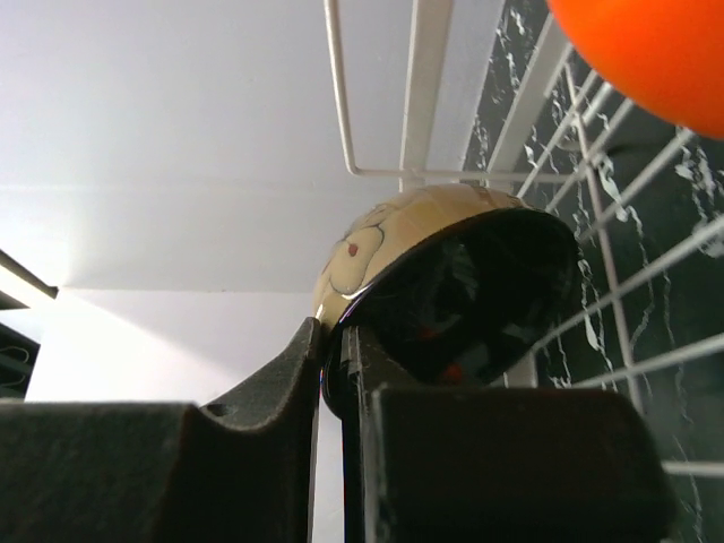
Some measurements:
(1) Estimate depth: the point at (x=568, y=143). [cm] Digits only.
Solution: 28.4
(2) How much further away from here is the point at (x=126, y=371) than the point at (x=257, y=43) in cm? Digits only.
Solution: 53.5
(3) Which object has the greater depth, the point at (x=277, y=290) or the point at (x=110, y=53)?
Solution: point at (x=277, y=290)
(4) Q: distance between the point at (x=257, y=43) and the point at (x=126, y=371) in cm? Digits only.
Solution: 85.4
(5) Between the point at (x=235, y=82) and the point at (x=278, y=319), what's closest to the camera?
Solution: point at (x=235, y=82)
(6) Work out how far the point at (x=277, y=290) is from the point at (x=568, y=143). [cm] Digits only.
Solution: 90.3
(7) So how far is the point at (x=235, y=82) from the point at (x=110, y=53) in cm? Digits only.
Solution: 15.1
